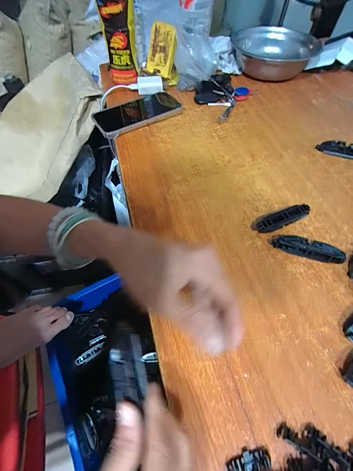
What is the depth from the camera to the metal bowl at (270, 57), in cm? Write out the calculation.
Edge pixels: (232, 46), (322, 46)
Real size across the view ~ 21.3 cm
Size in the image = 322 - 232 = 90 px
Focal length ~ 220 px
Distance = focal length * real size / size in the image = 220 * 21.3 / 90 = 52.1 cm
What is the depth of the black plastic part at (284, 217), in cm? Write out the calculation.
Edge pixels: (251, 228), (310, 208)
Real size across the view ~ 8.1 cm
Size in the image = sqrt((310 - 251)**2 + (228 - 208)**2) = 62 px
Distance = focal length * real size / size in the image = 220 * 8.1 / 62 = 28.7 cm
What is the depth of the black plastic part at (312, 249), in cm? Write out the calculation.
Edge pixels: (269, 239), (346, 259)
Real size across the view ~ 9.6 cm
Size in the image = sqrt((346 - 269)**2 + (259 - 239)**2) = 80 px
Distance = focal length * real size / size in the image = 220 * 9.6 / 80 = 26.4 cm
